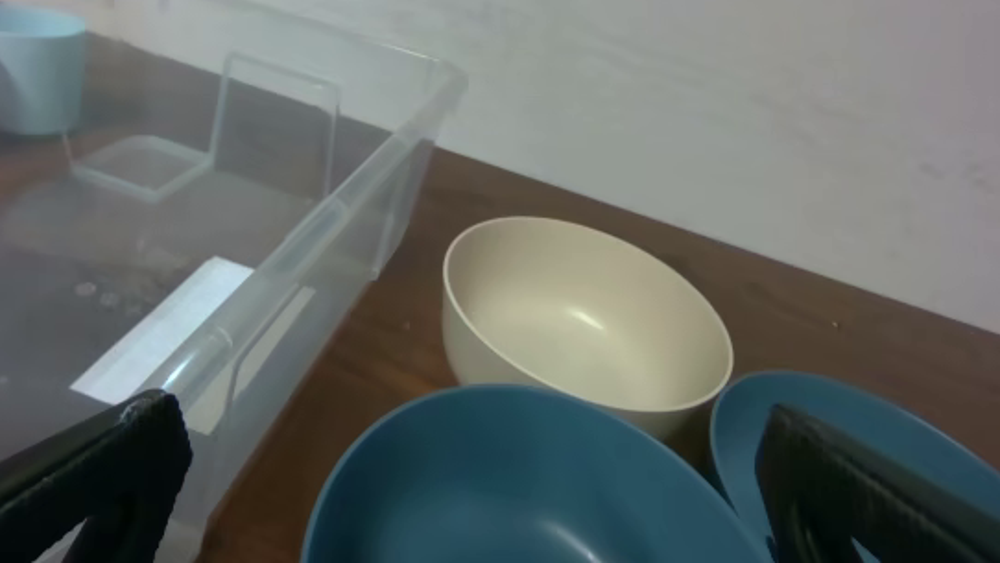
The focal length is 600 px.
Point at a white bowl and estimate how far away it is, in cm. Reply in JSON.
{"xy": [576, 320], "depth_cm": 41.5}
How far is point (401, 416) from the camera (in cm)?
23.7
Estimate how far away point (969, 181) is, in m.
0.523
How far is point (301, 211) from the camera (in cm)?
45.1
